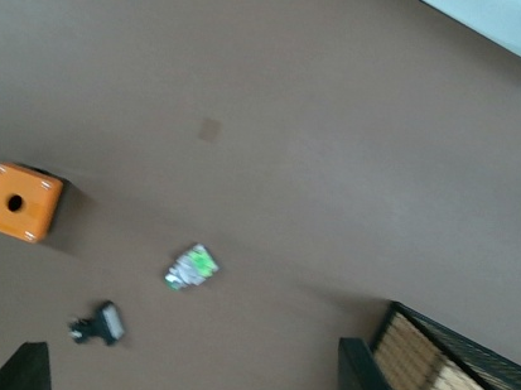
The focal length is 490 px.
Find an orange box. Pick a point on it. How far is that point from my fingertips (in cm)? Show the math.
Where the fingertips would meet: pixel (196, 350), depth: about 16.4 cm
Orange box: pixel (19, 201), depth: about 58.7 cm
Forward = object depth - fingertip depth = 58.7 - 16.4 = 42.3 cm
Right of the fingertips: about -24.0 cm
Down from the fingertips: about -1.9 cm
Straight-line distance = sqrt(forward^2 + right^2 + down^2) = sqrt(42.3^2 + (-24.0)^2 + (-1.9)^2) = 48.7 cm
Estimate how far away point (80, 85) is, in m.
0.638
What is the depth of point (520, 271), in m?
0.656
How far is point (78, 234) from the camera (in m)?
0.646
